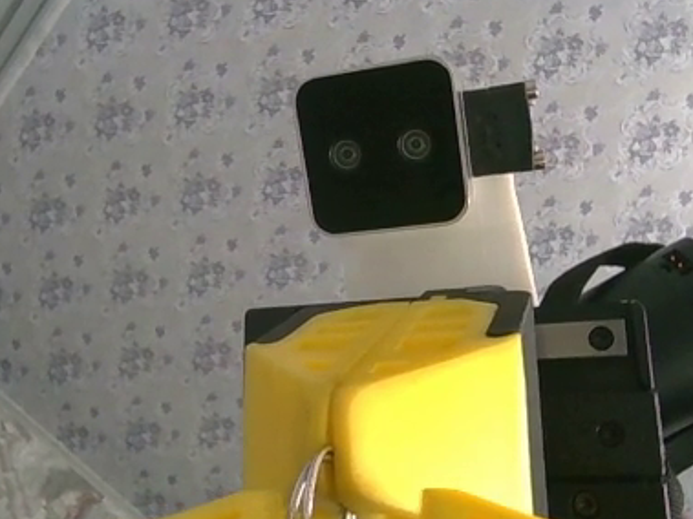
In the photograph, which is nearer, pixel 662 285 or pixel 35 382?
pixel 662 285

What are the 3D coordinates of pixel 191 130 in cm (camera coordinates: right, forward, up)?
(-15.5, 71.6, 12.9)

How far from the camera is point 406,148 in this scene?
0.181 m

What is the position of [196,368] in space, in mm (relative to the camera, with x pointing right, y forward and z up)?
(-162, 773, -117)

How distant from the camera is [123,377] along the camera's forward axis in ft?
2.593

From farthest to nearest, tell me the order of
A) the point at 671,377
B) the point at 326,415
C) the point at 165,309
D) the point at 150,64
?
1. the point at 165,309
2. the point at 150,64
3. the point at 671,377
4. the point at 326,415

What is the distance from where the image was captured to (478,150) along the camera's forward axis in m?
0.186

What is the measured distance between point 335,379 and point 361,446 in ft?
0.036

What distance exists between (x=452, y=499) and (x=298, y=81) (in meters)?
0.638

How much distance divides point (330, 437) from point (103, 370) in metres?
0.748

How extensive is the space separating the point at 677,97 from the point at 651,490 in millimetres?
564

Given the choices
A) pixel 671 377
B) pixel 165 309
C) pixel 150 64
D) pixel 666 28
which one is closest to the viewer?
pixel 671 377

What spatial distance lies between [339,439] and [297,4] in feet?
2.075

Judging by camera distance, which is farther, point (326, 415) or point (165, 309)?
point (165, 309)

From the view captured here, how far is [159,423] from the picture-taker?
31.28 inches

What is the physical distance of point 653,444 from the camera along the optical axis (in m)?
0.162

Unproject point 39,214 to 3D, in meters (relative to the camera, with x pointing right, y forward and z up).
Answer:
(-0.329, 0.762, 0.048)

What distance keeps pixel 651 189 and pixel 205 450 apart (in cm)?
53.3

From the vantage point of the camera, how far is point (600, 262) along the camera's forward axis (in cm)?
25.5

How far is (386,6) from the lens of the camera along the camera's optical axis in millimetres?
660

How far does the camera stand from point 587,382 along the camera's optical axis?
0.176 m

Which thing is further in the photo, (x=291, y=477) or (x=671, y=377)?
(x=671, y=377)

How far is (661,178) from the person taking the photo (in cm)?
65.3
